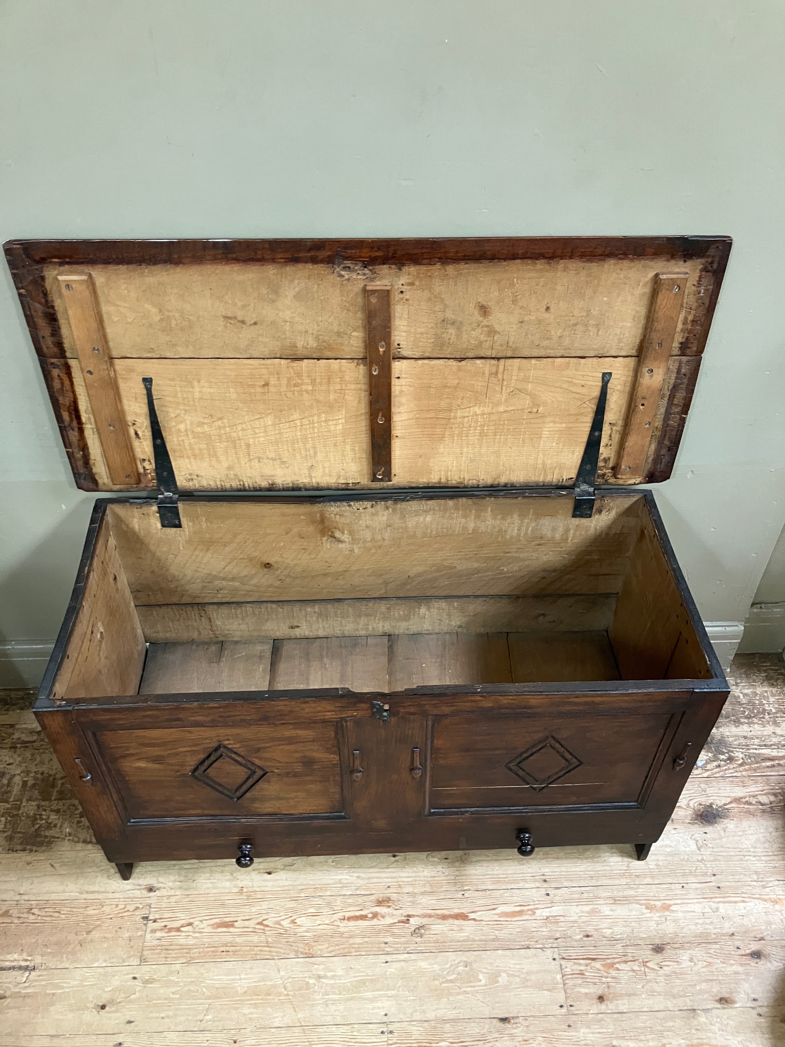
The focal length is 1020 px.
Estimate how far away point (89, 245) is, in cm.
157.5
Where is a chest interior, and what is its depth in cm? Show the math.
Position in the image: (376, 597)
Endpoints: (83, 602), (674, 591)
Span in pixels = √((674 - 83)² + (602 - 591)²) = 591 px
Physical span ≈ 117.7 cm
Distance from the camera = focal length × physical span / span in pixels = 1020 × 117.7 / 591 = 203.1 cm
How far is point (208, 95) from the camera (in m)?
1.467
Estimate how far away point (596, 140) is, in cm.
151.5
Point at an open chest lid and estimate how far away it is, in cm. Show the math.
Position in the image: (366, 357)
Endpoints: (42, 362), (696, 357)
Span in pixels = √((696 - 42)² + (362 - 357)²) = 654 px
Physical span ≈ 108.8 cm
Distance from the camera = focal length × physical span / span in pixels = 1020 × 108.8 / 654 = 169.7 cm
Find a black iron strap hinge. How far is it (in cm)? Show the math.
Position in the image: (162, 467)
Endpoints: (147, 378), (173, 526)
Span in pixels = √((173 - 147)² + (526 - 378)²) = 150 px
Physical span ≈ 27.3 cm
Distance from the camera = focal length × physical span / span in pixels = 1020 × 27.3 / 150 = 185.6 cm
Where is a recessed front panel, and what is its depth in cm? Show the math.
Position in the image: (543, 759)
Endpoints: (432, 767), (663, 751)
Span in pixels = √((663 - 432)² + (767 - 751)²) = 232 px
Physical span ≈ 37.9 cm
Distance from the camera = focal length × physical span / span in pixels = 1020 × 37.9 / 232 = 166.6 cm
